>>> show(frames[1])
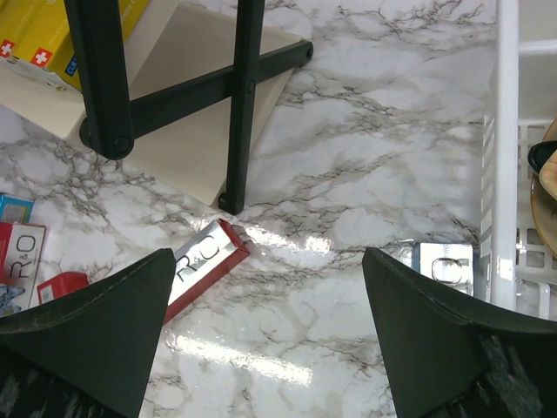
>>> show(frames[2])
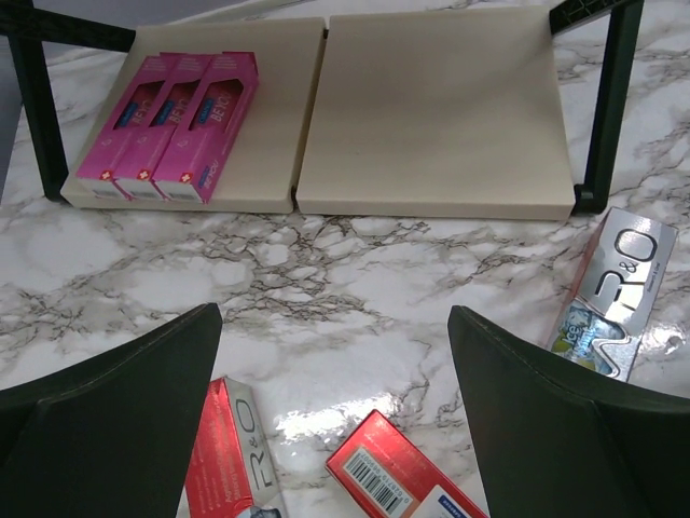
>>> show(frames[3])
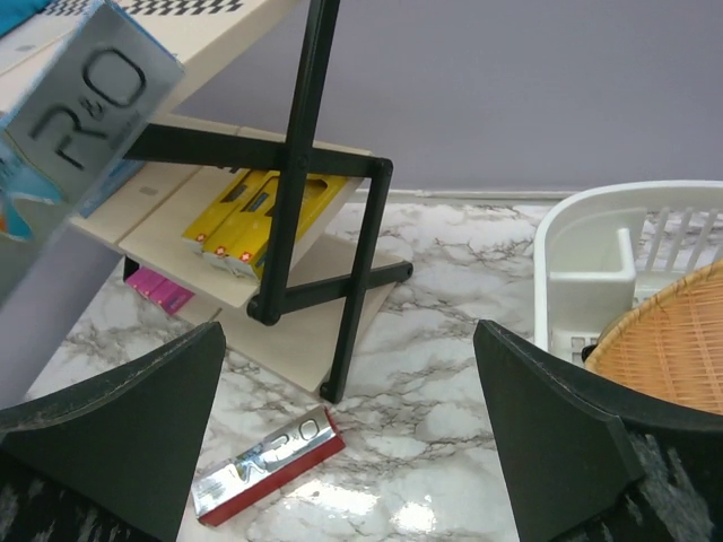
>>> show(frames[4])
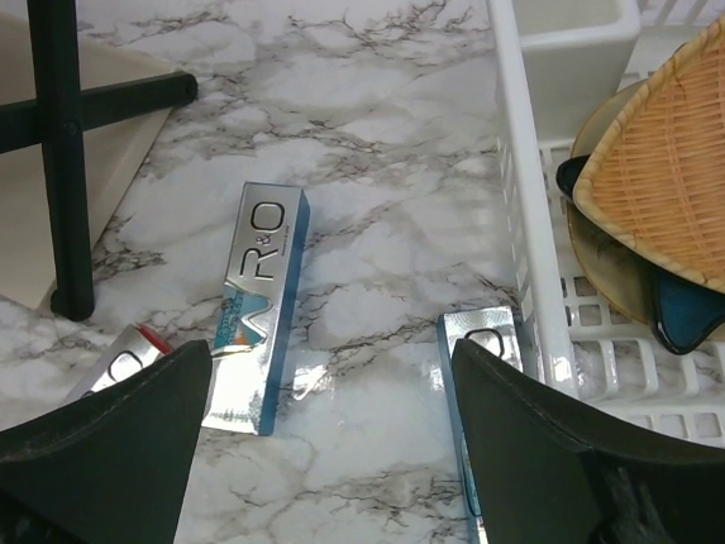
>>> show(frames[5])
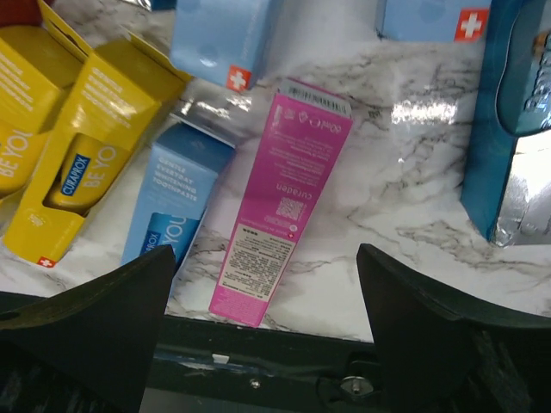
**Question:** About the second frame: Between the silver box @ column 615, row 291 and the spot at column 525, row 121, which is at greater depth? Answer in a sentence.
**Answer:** Of the pair the silver box @ column 615, row 291 and the spot at column 525, row 121, the one farther out is the spot at column 525, row 121.

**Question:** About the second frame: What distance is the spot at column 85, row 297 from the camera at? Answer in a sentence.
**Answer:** The spot at column 85, row 297 has a depth from the camera of 38.5 centimeters.

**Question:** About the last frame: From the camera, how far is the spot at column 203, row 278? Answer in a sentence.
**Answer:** The spot at column 203, row 278 has a depth from the camera of 26.4 centimeters.

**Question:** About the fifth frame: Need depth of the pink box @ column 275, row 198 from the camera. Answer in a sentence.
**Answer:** The distance from the camera to the pink box @ column 275, row 198 is 17.4 centimeters.

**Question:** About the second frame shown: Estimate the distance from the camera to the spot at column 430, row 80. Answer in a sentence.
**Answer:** The z-distance from the camera to the spot at column 430, row 80 is 40.6 centimeters.

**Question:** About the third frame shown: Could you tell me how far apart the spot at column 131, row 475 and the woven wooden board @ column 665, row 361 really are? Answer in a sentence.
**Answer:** The vector from the spot at column 131, row 475 to the woven wooden board @ column 665, row 361 has a length of 51.7 centimeters.

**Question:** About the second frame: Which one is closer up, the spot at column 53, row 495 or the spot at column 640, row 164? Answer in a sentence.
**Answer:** Between the spot at column 53, row 495 and the spot at column 640, row 164, the lens is nearest to the spot at column 53, row 495.

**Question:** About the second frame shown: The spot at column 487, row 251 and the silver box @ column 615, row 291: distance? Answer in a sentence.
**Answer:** The direct distance between the spot at column 487, row 251 and the silver box @ column 615, row 291 works out to 9.9 centimeters.

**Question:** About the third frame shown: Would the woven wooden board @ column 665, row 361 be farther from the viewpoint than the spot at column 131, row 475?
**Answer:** yep

